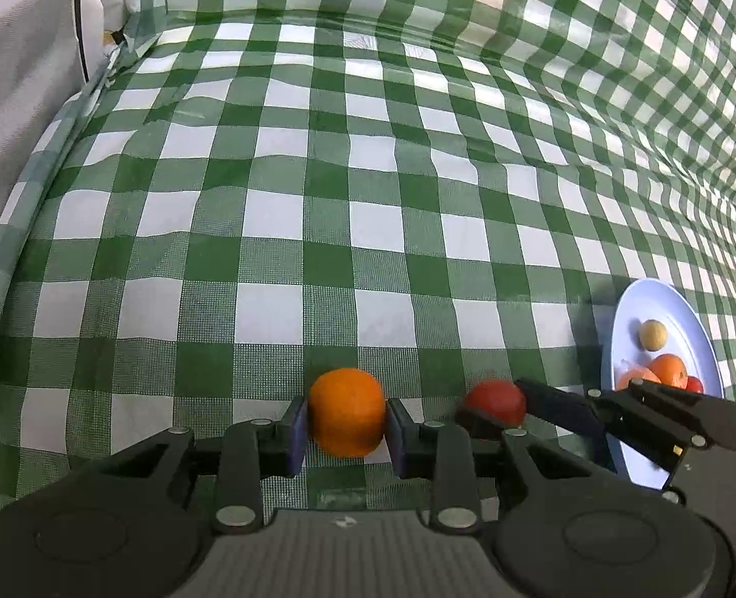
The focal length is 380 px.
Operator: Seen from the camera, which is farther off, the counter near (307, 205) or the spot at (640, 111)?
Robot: the spot at (640, 111)
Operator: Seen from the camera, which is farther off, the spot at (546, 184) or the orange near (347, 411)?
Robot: the spot at (546, 184)
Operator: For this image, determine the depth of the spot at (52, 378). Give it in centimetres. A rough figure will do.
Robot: 13 cm
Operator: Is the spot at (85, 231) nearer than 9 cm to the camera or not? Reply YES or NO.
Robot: NO
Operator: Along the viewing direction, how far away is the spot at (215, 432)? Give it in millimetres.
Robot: 152 mm
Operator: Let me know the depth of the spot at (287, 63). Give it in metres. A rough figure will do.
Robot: 0.27 m
